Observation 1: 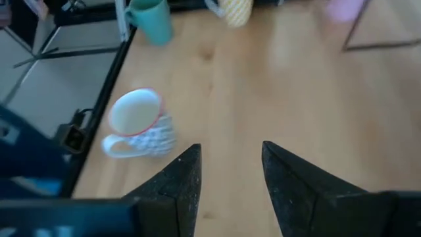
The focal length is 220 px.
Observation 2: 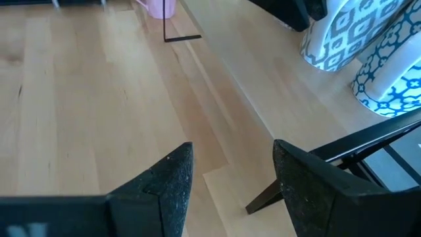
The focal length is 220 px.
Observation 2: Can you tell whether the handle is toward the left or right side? right
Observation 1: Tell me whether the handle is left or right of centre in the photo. left
